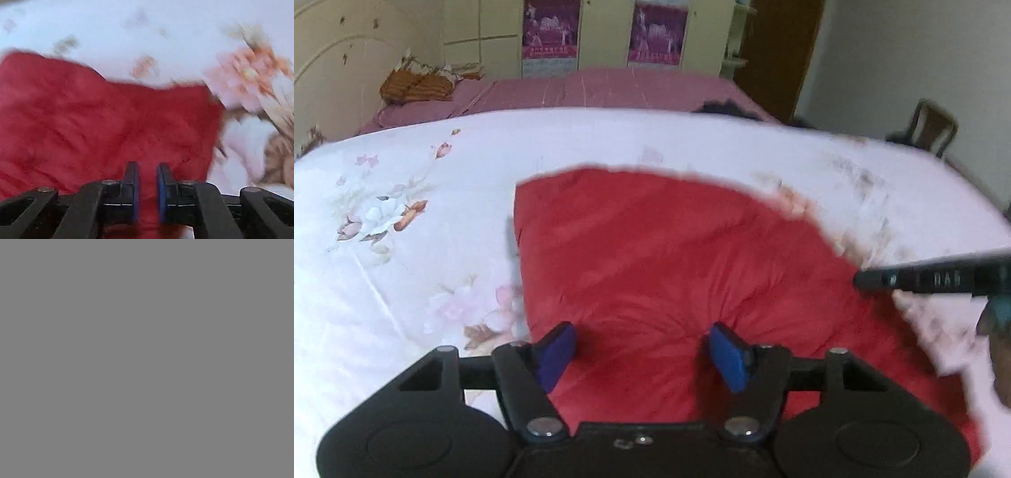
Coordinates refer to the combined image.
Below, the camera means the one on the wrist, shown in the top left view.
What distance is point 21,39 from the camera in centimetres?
41.8

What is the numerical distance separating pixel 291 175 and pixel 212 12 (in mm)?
227

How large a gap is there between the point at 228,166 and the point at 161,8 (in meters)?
0.244

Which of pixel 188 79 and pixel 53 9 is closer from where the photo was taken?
pixel 188 79

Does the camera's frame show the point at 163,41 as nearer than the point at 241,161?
No

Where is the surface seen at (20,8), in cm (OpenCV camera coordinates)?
(-24.6, -21.1, 50.3)

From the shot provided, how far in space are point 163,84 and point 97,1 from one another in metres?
0.228

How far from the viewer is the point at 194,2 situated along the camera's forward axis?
1.179 ft

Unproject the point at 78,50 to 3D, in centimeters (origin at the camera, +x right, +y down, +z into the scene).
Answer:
(-8.4, -8.4, 35.1)

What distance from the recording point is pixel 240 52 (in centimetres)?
28.1

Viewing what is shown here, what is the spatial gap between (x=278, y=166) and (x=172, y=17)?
230 mm

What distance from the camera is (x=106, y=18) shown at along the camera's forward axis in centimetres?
38.5

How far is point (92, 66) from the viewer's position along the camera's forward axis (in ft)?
1.062

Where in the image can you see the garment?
(70, 125)

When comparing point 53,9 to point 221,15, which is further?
point 53,9

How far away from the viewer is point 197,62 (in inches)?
11.32

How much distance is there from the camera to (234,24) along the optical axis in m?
0.311

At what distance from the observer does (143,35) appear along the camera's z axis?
13.36 inches
